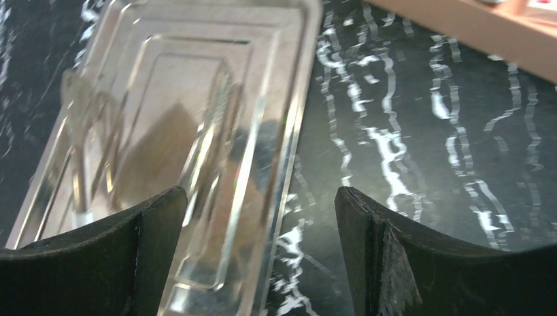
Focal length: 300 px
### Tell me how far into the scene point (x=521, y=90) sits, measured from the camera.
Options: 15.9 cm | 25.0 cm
25.0 cm

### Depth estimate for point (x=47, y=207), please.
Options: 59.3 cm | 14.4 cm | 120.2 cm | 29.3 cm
29.3 cm

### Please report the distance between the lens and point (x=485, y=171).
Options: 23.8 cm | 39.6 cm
23.8 cm

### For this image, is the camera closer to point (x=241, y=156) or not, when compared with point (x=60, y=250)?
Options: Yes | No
No

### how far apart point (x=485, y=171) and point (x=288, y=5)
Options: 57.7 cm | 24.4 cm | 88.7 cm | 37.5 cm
24.4 cm

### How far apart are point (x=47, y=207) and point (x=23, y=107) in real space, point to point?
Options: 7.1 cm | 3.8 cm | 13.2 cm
13.2 cm

